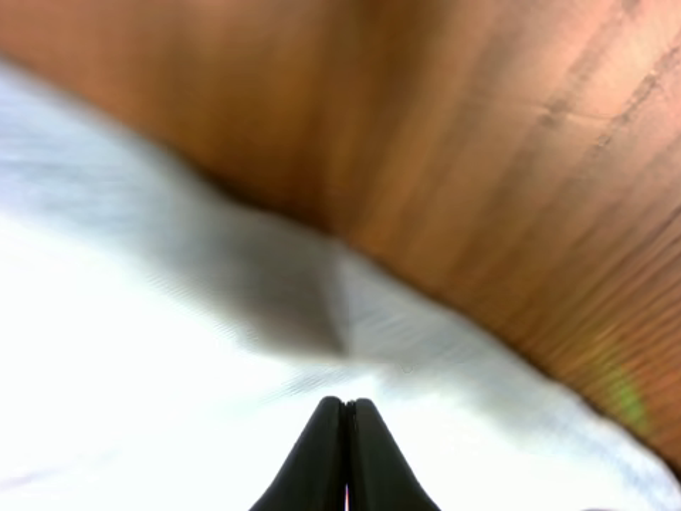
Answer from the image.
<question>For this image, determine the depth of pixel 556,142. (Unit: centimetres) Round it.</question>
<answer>7 centimetres.</answer>
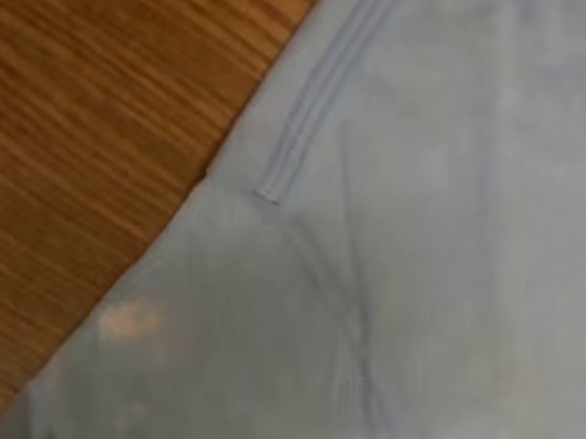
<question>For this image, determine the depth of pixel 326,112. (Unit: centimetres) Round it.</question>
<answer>24 centimetres.</answer>
